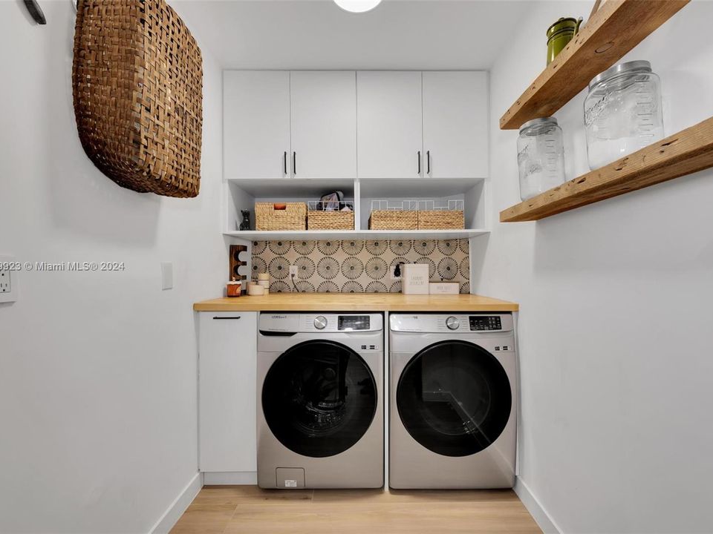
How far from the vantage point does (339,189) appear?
2422 mm

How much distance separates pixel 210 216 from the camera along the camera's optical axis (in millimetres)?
2051

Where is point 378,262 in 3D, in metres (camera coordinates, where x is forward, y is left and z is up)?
(2.59, -0.17, 0.03)

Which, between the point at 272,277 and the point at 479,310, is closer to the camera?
the point at 479,310

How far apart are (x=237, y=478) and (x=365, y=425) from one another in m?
0.77

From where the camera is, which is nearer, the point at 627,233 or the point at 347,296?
the point at 627,233

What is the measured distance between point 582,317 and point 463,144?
140 cm

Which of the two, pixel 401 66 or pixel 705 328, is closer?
pixel 705 328

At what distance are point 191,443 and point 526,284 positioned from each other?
192 centimetres

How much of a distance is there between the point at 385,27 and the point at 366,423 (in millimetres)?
2126

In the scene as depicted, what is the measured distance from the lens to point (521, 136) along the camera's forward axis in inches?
55.8

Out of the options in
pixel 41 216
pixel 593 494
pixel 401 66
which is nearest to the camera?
pixel 41 216

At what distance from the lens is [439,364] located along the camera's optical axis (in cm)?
176

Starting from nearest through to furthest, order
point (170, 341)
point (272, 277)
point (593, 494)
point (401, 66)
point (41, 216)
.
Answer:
point (41, 216) < point (593, 494) < point (170, 341) < point (401, 66) < point (272, 277)

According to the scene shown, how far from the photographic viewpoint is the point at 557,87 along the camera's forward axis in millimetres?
1189

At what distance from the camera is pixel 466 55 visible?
2.04 metres

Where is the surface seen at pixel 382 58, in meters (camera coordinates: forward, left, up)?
(2.07, -0.17, 1.30)

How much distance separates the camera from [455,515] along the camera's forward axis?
162 centimetres

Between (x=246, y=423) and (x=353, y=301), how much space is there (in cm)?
87

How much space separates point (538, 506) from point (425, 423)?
609 mm

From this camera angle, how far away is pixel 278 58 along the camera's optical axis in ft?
6.85

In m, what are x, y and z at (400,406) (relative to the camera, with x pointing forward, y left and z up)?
(1.77, -0.24, -0.74)

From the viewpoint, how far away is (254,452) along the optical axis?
1829mm
